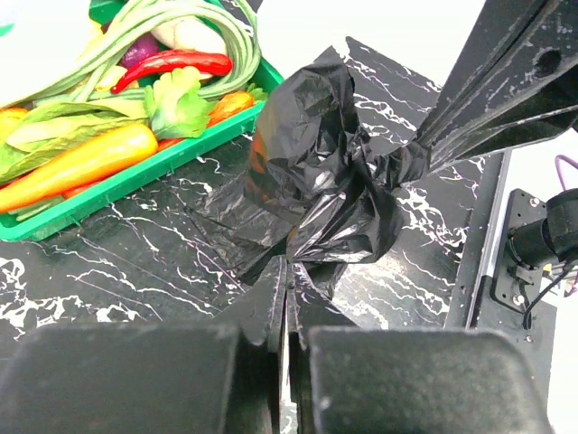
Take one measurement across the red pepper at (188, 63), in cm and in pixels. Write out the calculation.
True size ≈ 13.6 cm
Edges: (125, 74), (228, 57)
Size in pixels = √((228 − 125)² + (74 − 57)²) = 104 px
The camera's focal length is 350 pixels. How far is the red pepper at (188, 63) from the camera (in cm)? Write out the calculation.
Distance from the camera = focal length × true size ÷ size in pixels = 350 × 13.6 ÷ 104 = 45.8 cm
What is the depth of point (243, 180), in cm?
47.8
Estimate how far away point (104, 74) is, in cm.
42.6
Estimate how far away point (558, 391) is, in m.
0.471
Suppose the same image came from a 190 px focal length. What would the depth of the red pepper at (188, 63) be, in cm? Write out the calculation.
Distance from the camera = focal length × true size ÷ size in pixels = 190 × 13.6 ÷ 104 = 24.8 cm
